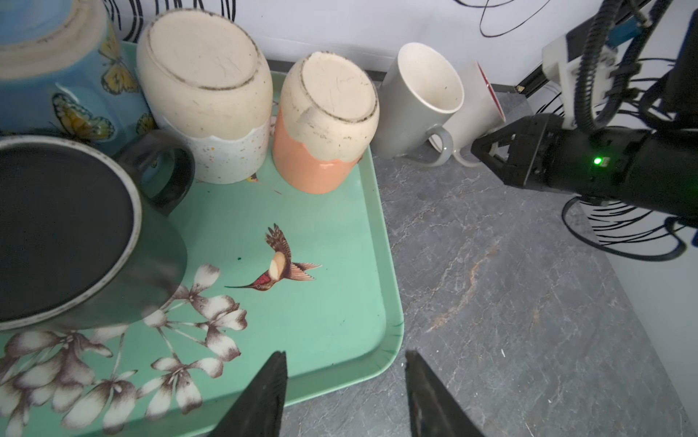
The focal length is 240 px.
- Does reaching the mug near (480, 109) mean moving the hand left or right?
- My answer: right.
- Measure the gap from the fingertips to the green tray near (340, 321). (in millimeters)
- Distance is 145mm.
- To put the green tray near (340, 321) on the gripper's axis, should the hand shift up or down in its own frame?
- It's down.
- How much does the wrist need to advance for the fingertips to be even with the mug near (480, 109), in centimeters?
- Approx. 27cm.
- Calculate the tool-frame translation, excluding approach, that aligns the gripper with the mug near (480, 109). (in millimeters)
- Shift 169mm to the right and 66mm up.
